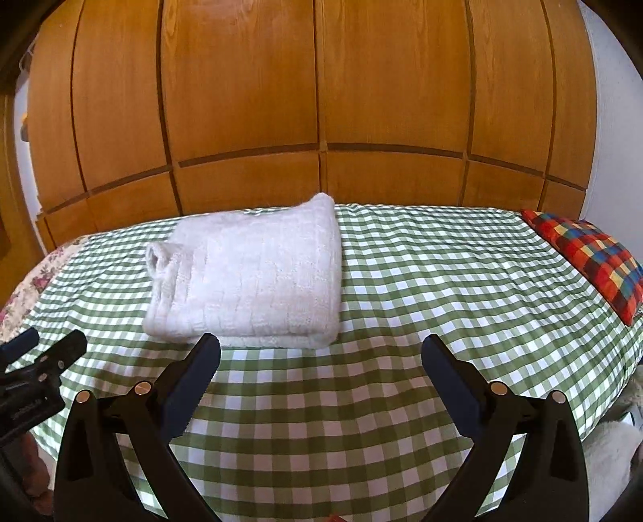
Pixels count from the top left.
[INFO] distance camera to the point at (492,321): 25.4 cm
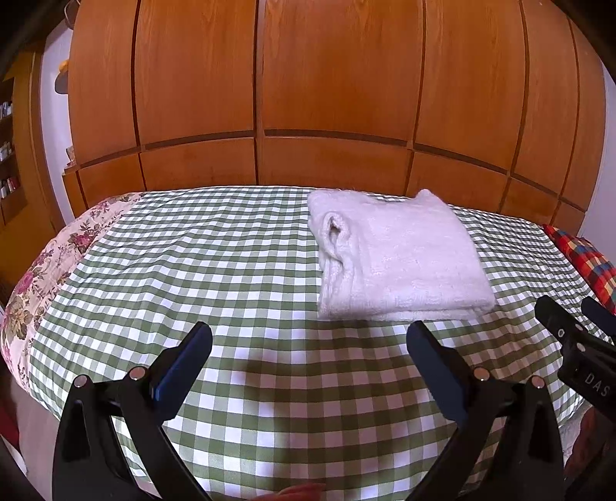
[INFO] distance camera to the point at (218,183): 61.4 cm
